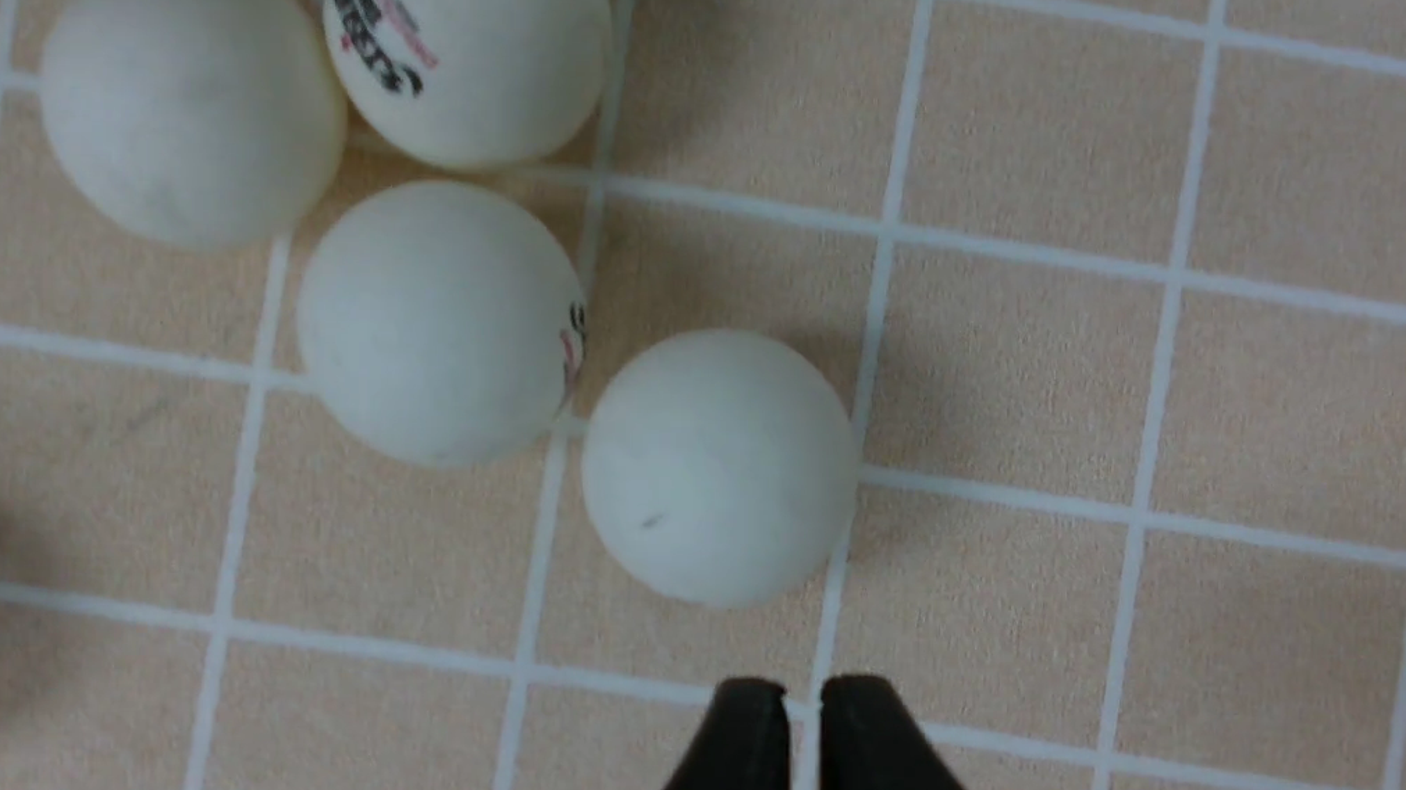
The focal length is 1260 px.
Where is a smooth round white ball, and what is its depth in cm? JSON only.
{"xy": [189, 92], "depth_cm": 16.5}
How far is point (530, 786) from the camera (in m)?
0.204
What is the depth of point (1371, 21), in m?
0.210
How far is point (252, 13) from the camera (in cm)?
17.0
